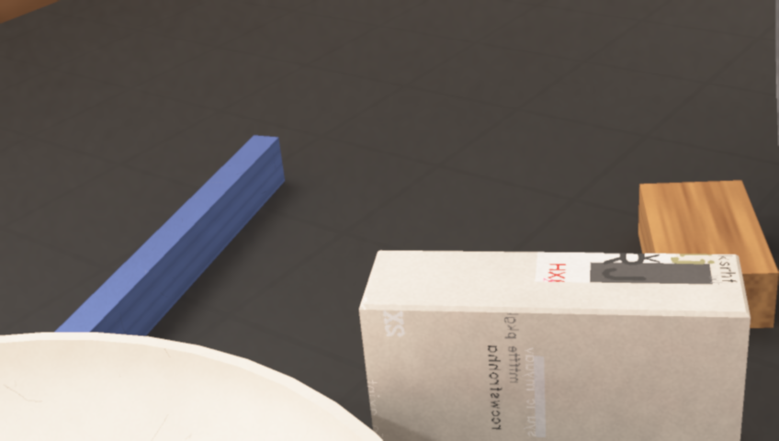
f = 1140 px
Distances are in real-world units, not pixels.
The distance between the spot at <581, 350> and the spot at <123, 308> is 5.2 inches.
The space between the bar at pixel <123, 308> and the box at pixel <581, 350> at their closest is 3.1 inches.
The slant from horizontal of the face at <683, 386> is 90°.
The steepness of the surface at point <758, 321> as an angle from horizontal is 90°.
